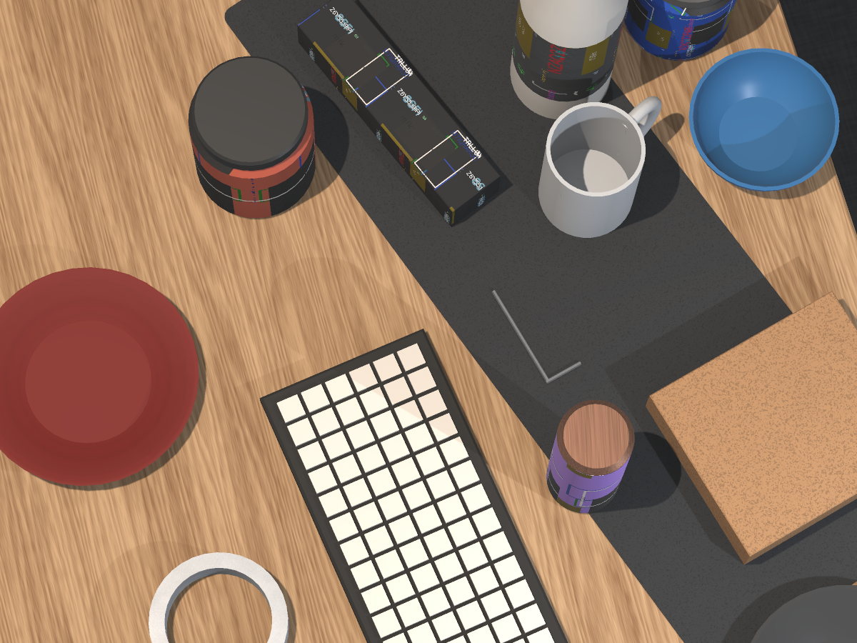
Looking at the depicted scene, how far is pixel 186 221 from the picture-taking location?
2149 mm

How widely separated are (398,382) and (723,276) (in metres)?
0.26

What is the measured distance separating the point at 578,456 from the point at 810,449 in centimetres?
20.3

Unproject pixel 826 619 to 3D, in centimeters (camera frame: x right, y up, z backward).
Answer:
(28.4, -21.2, -206.7)

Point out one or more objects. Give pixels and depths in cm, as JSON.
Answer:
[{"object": "mug", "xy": [594, 166], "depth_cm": 216.1}, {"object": "jar", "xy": [253, 136], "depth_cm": 204.2}]

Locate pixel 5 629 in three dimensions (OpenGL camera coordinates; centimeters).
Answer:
(-30.2, -22.0, -206.6)

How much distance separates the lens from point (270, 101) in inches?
80.69

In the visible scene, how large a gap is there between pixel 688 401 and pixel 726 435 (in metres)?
0.04

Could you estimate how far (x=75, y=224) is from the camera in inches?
84.53

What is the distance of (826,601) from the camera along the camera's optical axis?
2063 mm

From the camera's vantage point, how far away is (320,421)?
2093 millimetres

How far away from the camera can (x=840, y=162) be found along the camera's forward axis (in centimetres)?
296.5

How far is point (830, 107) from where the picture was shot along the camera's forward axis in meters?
2.15

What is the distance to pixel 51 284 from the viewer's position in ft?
6.94

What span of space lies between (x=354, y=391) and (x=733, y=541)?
0.964 feet
